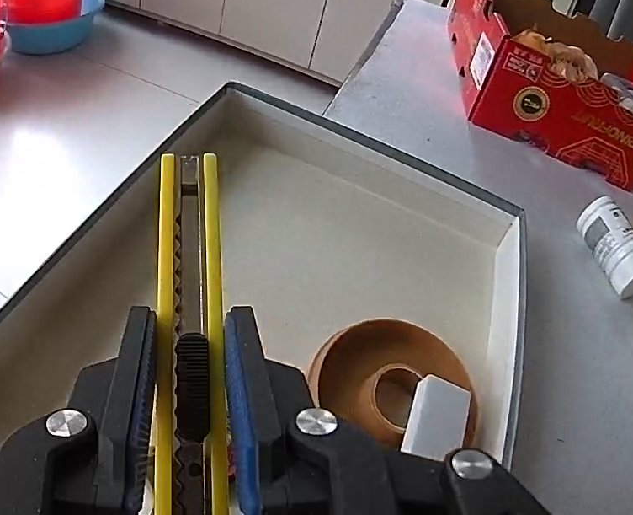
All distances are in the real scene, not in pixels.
- pixel (87, 67) / pixel (344, 251) distance: 1256 mm
- farther-by pixel (277, 43) vs pixel (344, 251): 1065 mm
- measured distance pixel (452, 252) to pixel (354, 154): 86 mm
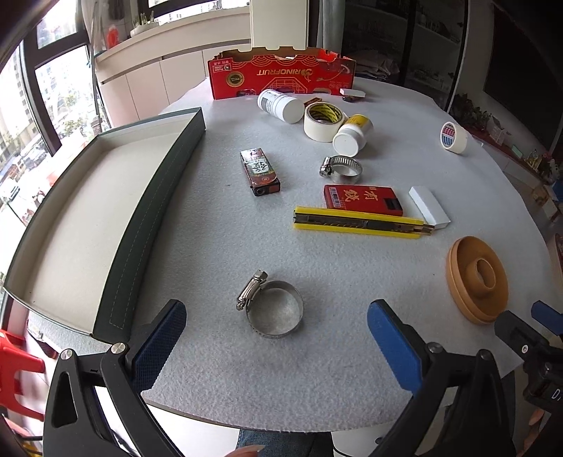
- pixel (239, 352) / pixel (219, 296) distance: 39 mm
- farther-by pixel (191, 69) vs pixel (370, 204): 719 mm
- measured distance pixel (191, 69) to pixel (167, 292): 1329 mm
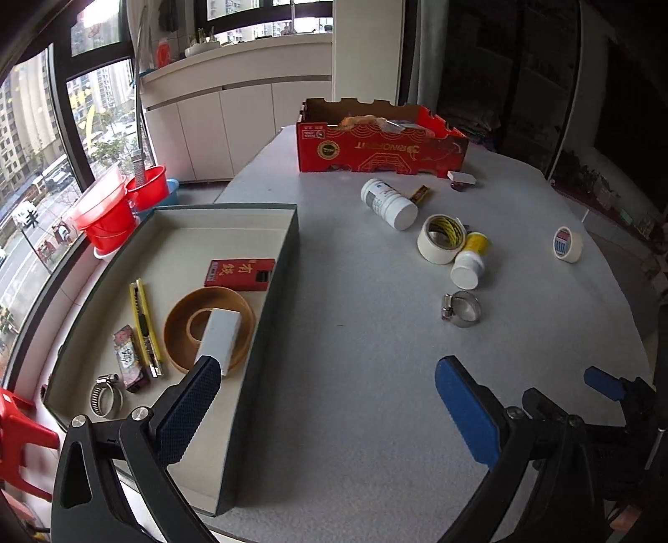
- pixel (195, 189) / pixel (527, 287) distance: 1706 mm
- farther-by pixel (527, 287) vs pixel (256, 329): 73 mm
- measured distance pixel (256, 329) to pixel (418, 492): 166 mm
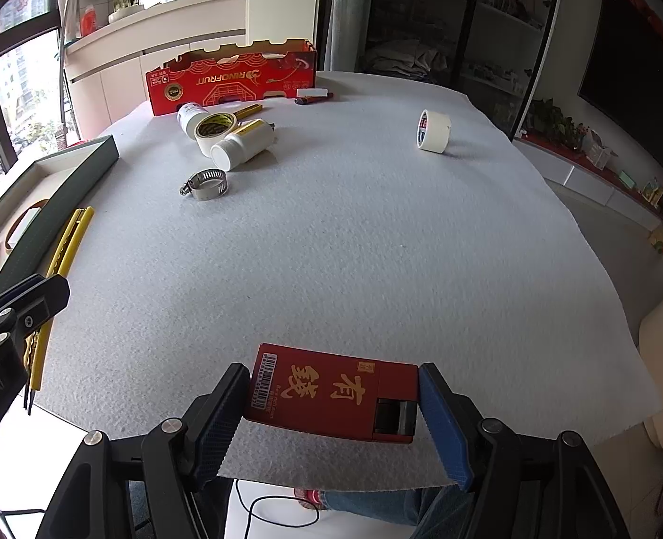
- pixel (361, 431) / pixel (353, 154) distance: 279 mm
- farther-by pixel (152, 150) vs pixel (447, 237): 79 mm
- measured distance pixel (447, 237) to pixel (472, 332): 87 mm
